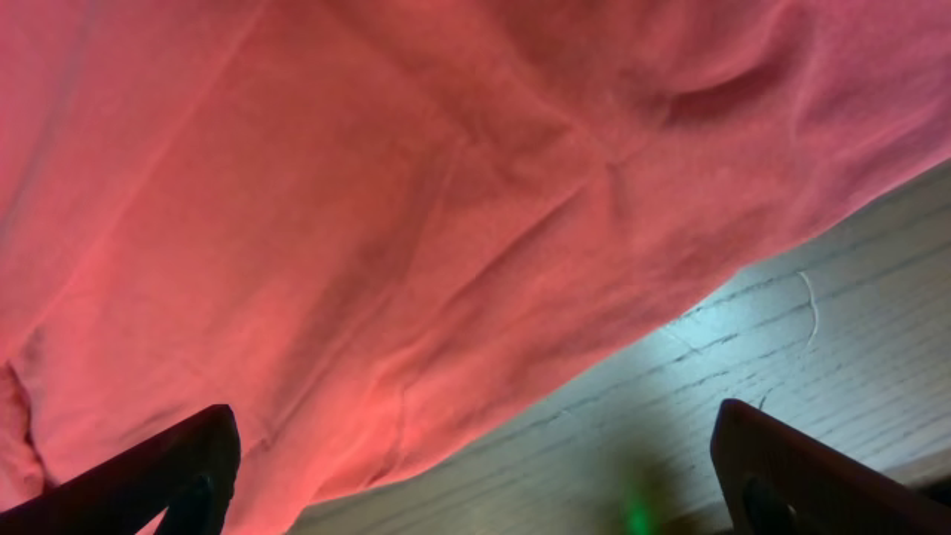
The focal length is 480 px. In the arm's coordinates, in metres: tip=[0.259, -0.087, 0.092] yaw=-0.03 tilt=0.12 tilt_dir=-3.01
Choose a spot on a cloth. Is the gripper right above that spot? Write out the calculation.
Cloth: pixel (364, 205)
Spot straight below the gripper: (505, 238)
Error right in the image ≈ -0.056 m
Error up in the image ≈ 0.011 m
Image right, in the arm's axes = (cos(yaw), sin(yaw)) = (cos(-0.03), sin(-0.03)) = (1.000, -0.030)
Image up, in the arm's axes = (-sin(yaw), cos(yaw)) = (0.030, 1.000)
Move = error right × image right + error up × image up = -0.056 × (1.000, -0.030) + 0.011 × (0.030, 1.000) = (-0.056, 0.013) m
Goal = tip + move = (0.259, -0.087) + (-0.056, 0.013) = (0.203, -0.074) m
Length of the move = √((-0.056)² + 0.013²) = 0.057 m
Lined up (within 0.02 m)? 0.057 ≥ 0.02, so no
